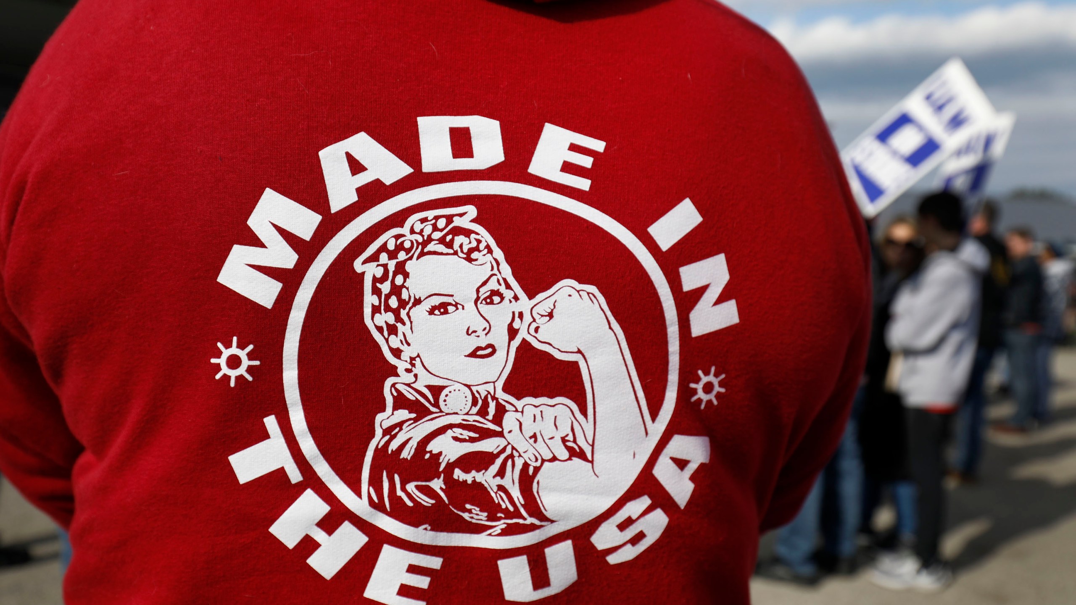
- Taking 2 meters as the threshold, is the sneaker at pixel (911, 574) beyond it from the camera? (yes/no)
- Yes.
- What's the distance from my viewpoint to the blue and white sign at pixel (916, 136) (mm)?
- Around 4942 millimeters.
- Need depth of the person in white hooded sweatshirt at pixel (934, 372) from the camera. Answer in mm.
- Around 4701 millimeters.
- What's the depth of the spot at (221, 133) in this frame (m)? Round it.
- Around 2.12 meters.
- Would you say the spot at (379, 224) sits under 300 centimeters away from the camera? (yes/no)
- Yes.
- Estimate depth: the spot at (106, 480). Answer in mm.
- Around 2160 millimeters.
